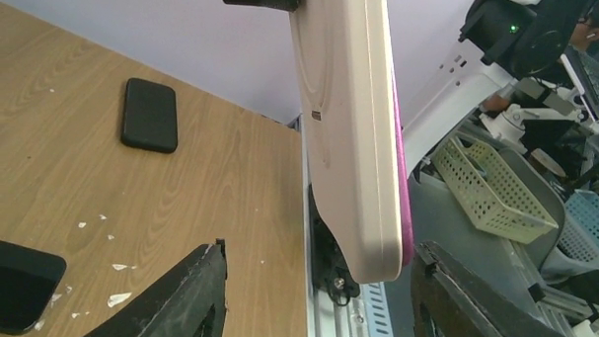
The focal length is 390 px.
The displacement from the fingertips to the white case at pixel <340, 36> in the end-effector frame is 5 mm to the right, 52 mm up and 19 mm forward.
